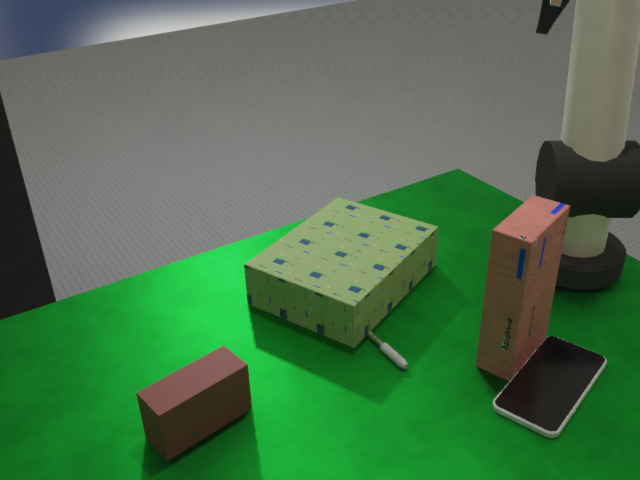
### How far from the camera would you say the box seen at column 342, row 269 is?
roughly 84.2 cm

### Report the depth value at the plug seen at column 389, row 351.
roughly 78.9 cm

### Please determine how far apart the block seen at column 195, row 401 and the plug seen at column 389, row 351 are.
roughly 23.5 cm

